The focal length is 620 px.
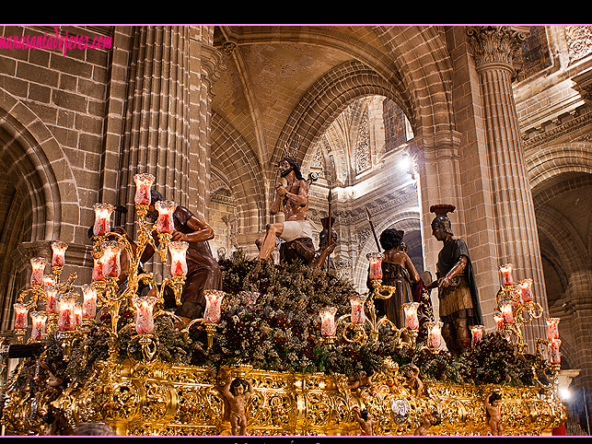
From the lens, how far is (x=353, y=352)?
4626 millimetres

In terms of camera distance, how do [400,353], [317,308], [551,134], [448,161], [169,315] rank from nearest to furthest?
[169,315] → [400,353] → [317,308] → [448,161] → [551,134]

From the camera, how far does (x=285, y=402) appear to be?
4.12 m

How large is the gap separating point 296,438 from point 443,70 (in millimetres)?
10047

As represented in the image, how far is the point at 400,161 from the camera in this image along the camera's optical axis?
20558mm

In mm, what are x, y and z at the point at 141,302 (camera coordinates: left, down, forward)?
(936, 487, 3717)

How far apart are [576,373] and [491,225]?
7.02 m

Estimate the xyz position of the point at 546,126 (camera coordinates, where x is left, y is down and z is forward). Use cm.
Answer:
(-654, -249, 1633)

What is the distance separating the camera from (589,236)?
17.9 metres

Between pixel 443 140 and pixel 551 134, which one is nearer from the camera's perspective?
pixel 443 140

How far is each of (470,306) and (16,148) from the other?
18.6ft

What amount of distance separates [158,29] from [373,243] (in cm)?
1408

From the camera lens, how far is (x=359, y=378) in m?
4.47

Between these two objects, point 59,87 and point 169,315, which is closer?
point 169,315

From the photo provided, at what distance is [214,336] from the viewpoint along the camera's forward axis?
420 centimetres

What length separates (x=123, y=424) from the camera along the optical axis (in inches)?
140

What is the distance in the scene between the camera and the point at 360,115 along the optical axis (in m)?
22.5

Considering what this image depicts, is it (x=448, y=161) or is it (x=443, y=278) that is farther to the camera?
(x=448, y=161)

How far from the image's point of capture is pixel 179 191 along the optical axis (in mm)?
7412

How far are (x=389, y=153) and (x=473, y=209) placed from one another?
10.3m

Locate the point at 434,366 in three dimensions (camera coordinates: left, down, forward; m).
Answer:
(-1.09, 1.14, 4.88)

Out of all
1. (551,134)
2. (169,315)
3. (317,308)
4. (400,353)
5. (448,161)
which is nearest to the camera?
(169,315)

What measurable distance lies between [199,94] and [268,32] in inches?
248
